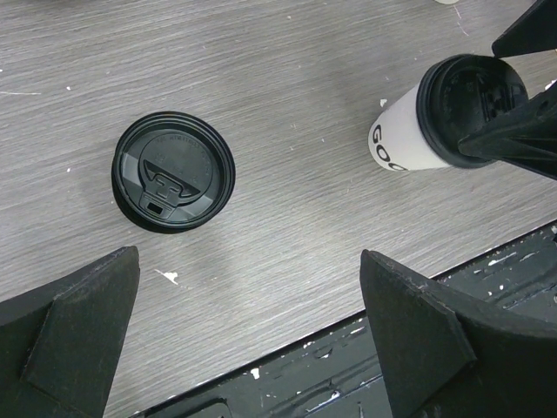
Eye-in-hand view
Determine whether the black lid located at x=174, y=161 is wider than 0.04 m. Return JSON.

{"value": true}

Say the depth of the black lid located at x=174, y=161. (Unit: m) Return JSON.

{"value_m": 0.298}

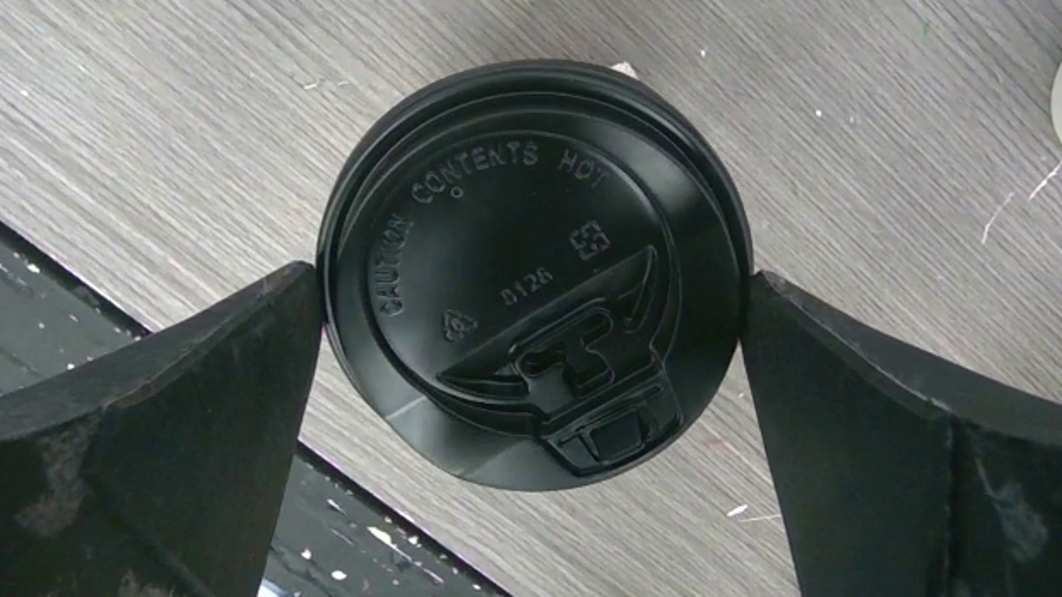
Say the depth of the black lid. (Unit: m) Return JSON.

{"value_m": 0.140}

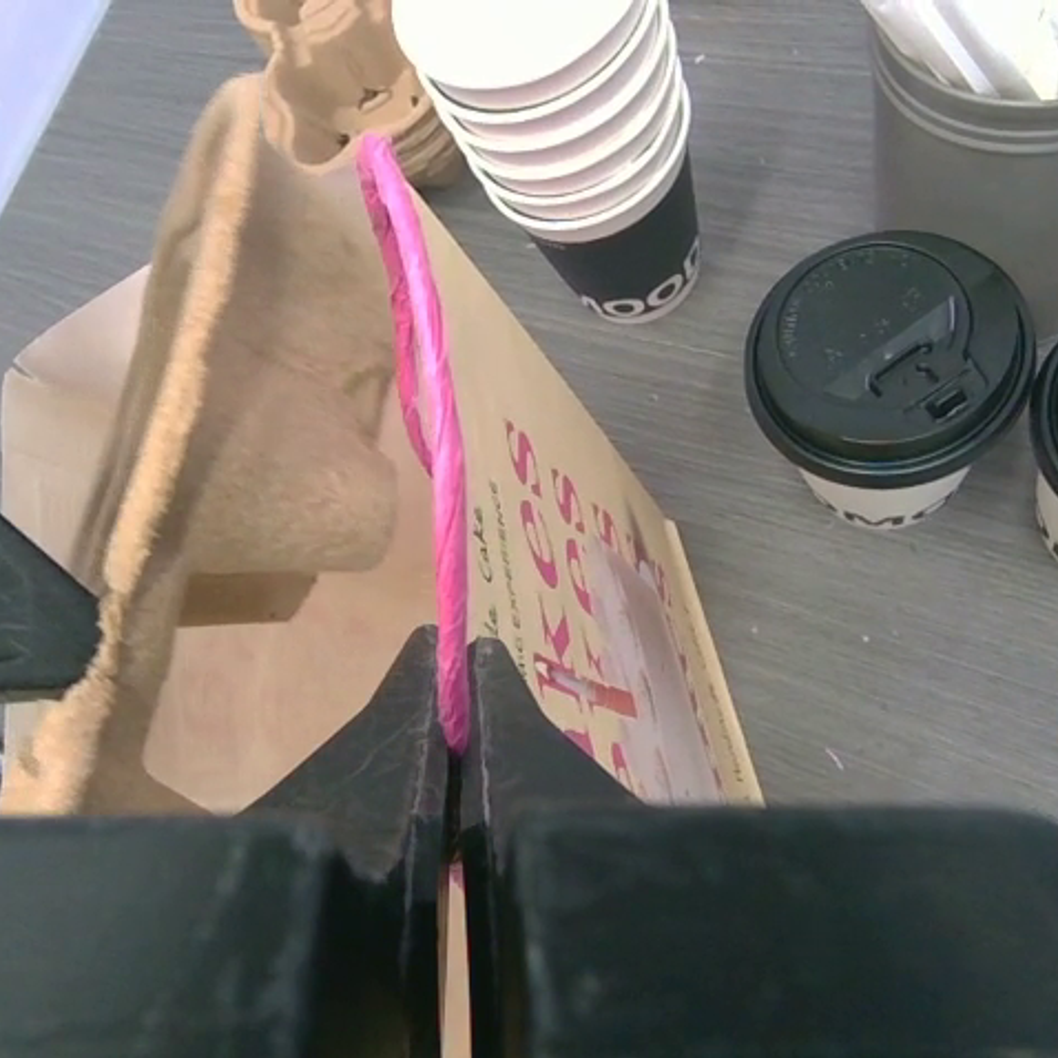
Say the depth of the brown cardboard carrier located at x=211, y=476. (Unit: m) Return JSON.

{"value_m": 0.141}

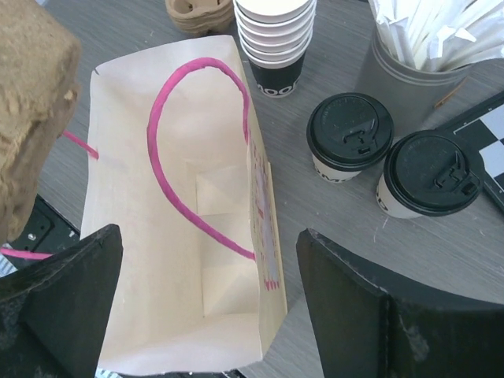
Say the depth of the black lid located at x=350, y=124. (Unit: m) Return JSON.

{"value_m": 0.364}

